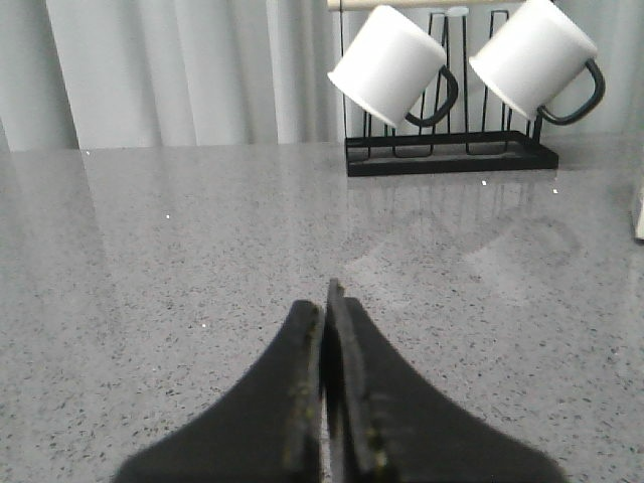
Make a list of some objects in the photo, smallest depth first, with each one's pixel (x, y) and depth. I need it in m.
1. white mug: [538, 50], 0.463 m
2. white mug: [390, 60], 0.466 m
3. black dish rack: [496, 146], 0.626 m

